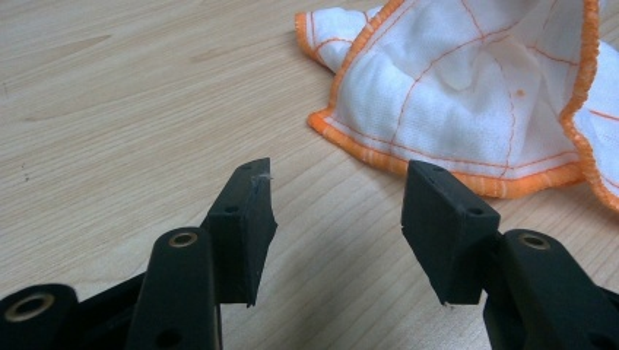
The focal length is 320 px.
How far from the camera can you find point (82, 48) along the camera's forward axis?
0.649ft

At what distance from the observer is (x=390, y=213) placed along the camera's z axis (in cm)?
13.7

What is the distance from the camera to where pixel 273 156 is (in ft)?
0.503

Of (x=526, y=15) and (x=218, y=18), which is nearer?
(x=526, y=15)

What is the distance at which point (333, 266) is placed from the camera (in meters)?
0.125

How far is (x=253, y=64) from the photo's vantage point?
0.189 metres

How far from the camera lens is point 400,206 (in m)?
0.139

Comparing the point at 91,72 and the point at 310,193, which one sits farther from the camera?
the point at 91,72

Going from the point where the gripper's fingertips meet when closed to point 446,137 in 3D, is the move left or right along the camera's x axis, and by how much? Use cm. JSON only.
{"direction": "right", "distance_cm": 4.7}

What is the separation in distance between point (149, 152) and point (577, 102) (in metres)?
0.181

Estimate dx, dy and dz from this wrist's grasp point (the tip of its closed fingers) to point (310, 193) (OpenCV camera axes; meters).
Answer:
(-0.009, 0.001, 0.029)

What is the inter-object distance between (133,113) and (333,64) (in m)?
0.111

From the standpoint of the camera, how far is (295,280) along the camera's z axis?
12.2 centimetres

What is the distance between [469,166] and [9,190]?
0.202m

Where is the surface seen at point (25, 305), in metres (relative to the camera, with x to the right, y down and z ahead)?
(-0.048, 0.022, 0.053)

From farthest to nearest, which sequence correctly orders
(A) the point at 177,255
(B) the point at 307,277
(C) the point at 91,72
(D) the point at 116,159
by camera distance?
(C) the point at 91,72, (D) the point at 116,159, (B) the point at 307,277, (A) the point at 177,255

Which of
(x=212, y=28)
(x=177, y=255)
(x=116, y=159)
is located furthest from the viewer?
(x=212, y=28)

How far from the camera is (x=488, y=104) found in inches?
5.04

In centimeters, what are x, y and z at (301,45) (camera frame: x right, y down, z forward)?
(-0.5, -7.7, 18.9)

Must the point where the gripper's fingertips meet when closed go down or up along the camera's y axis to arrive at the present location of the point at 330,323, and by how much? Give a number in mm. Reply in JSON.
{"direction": "down", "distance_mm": 46}

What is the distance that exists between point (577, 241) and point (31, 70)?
29.5 centimetres

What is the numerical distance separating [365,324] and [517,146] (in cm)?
9.1

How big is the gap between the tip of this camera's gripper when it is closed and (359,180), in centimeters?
3.6

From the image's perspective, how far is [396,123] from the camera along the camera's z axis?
0.454 feet

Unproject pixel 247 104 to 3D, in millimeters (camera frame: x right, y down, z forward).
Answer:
(-34, -39, 172)

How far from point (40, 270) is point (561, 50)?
0.221m

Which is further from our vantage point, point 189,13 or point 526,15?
point 189,13
